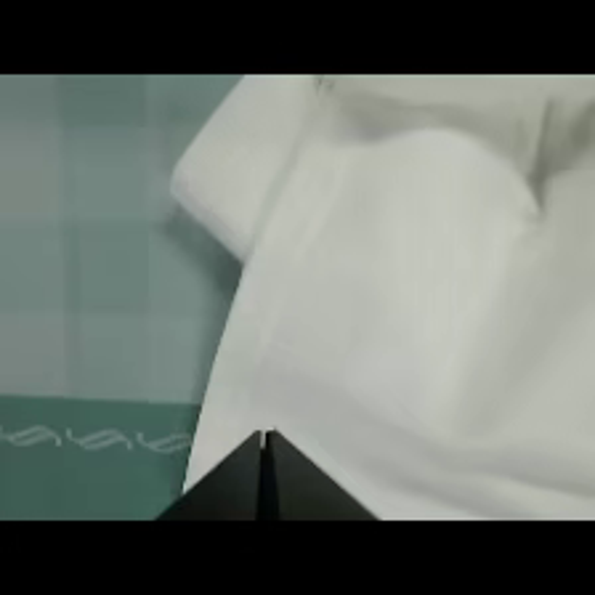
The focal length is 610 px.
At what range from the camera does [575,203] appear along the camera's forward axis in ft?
0.864

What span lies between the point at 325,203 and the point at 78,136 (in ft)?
0.385

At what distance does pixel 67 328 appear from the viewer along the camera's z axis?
11.69 inches

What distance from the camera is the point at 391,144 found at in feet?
0.877

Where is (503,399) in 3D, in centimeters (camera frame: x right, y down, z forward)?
(11.2, 3.2, 27.9)

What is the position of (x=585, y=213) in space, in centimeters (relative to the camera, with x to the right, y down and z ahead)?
(14.1, -5.0, 26.3)

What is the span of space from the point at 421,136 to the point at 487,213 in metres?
0.045

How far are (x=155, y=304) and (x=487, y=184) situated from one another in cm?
16.0

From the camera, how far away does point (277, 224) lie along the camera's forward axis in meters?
0.276

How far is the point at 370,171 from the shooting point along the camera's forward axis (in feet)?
0.887

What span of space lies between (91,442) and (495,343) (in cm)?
20.1

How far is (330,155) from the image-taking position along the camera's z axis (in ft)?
0.890

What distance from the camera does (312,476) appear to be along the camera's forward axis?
156mm

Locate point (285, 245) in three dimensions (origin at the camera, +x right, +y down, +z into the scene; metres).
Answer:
(0.012, -0.039, 0.279)

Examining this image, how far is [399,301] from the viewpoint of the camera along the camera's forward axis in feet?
0.904

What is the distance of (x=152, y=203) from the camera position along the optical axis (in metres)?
0.282

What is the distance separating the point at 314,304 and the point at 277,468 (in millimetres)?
131

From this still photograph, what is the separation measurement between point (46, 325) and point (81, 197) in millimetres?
64
